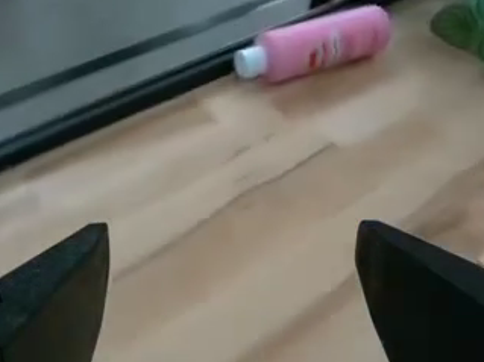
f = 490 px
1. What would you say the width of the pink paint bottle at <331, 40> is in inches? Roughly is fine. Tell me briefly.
Somewhere near 2 inches.
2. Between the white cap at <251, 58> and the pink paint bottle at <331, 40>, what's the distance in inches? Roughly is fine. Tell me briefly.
The distance is about 3 inches.
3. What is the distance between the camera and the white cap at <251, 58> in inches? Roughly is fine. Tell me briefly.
About 18 inches from the camera.
